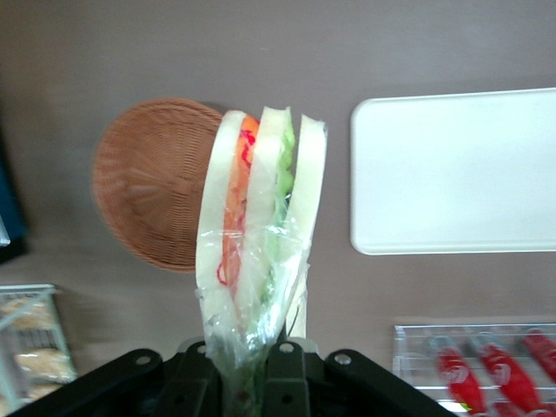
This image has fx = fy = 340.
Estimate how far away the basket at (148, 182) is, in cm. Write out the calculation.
Actual span ≈ 27.2 cm
Edges: (136, 254), (165, 99)
Span in pixels = √((165 − 136)² + (254 − 99)²) = 158 px
Distance = focal length × actual span / span in pixels = 340 × 27.2 / 158 = 58.5 cm
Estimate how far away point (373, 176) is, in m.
0.565
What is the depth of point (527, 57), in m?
0.494
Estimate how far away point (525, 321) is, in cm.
61.6
